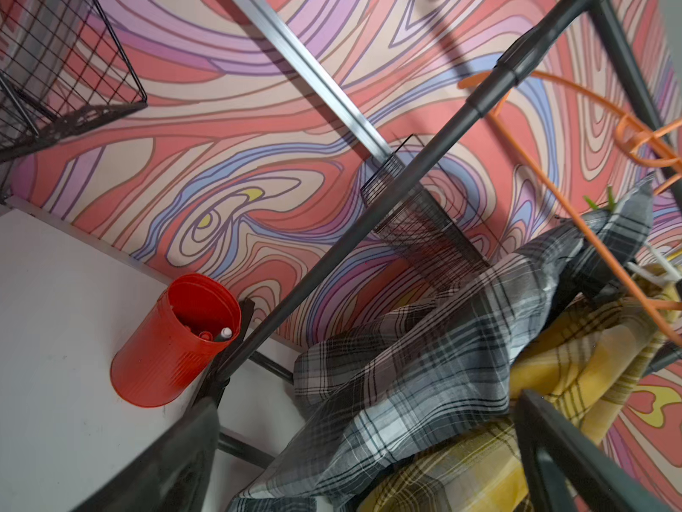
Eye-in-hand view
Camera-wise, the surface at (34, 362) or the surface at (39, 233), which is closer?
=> The surface at (34, 362).
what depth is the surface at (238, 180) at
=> ~53.2 centimetres.
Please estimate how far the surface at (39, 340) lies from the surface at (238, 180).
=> ~33.5 centimetres.
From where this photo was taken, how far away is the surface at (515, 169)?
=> ~59.1 centimetres.
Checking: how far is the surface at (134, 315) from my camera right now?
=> ~48.7 centimetres.
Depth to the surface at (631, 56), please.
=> ~27.7 centimetres.
